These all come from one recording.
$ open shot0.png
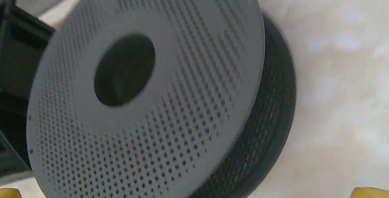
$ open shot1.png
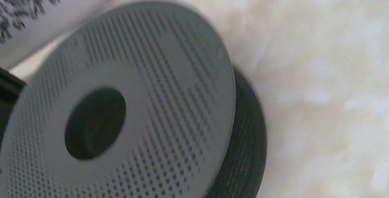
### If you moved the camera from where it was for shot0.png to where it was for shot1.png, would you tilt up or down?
up

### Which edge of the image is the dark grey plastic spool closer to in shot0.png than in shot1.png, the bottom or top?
top

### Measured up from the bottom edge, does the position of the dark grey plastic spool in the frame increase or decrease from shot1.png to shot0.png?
increase

